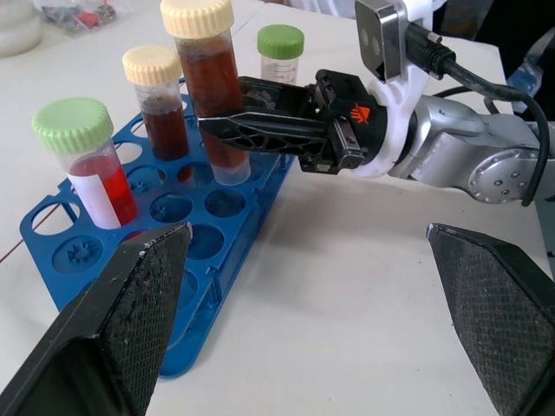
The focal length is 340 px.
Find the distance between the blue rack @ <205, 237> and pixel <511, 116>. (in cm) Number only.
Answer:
23.1
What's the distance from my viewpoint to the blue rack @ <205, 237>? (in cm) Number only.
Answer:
22.6
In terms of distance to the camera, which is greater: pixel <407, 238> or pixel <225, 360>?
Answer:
pixel <407, 238>
